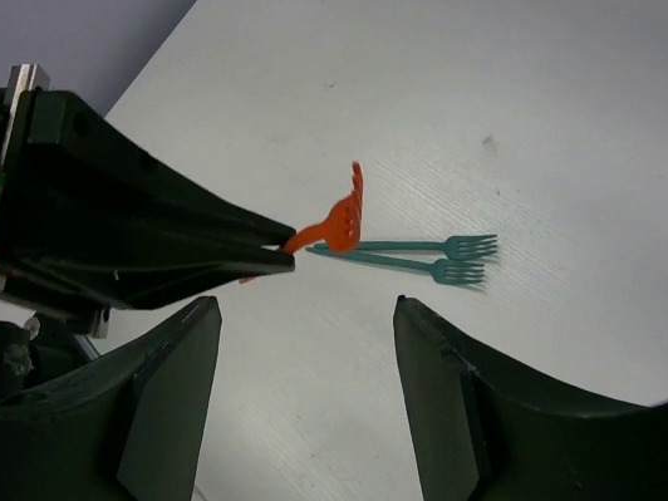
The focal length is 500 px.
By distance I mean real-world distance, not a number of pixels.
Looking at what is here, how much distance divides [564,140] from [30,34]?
2.083ft

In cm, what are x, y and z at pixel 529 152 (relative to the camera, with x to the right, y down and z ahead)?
(17.9, -9.0, 46.2)

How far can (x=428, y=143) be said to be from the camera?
0.50 metres

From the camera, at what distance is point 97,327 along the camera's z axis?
21.8 centimetres

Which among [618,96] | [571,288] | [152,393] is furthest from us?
[618,96]

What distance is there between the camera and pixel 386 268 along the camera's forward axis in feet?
1.56

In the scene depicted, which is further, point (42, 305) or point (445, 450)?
point (42, 305)

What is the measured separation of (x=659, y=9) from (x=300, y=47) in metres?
0.36

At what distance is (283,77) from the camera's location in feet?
1.94

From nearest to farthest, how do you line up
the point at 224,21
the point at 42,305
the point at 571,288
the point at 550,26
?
the point at 42,305, the point at 571,288, the point at 550,26, the point at 224,21

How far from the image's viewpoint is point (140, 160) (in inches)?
7.30

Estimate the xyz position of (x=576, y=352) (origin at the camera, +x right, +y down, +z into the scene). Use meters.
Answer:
(0.192, 0.080, 0.403)

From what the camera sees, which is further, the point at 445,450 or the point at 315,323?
the point at 315,323

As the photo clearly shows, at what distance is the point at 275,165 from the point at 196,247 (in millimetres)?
369

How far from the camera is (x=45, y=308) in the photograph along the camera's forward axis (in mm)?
187

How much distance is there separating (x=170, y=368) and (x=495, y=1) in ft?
1.80

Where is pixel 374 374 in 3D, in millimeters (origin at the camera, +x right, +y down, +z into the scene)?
(36, 112, 452)

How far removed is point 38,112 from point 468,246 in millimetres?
373

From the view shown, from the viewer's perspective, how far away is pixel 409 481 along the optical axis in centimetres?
41.6

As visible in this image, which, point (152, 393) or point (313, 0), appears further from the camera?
point (313, 0)

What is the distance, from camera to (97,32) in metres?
0.65

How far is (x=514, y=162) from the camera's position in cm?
46.4

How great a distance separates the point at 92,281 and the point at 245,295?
13.40 inches
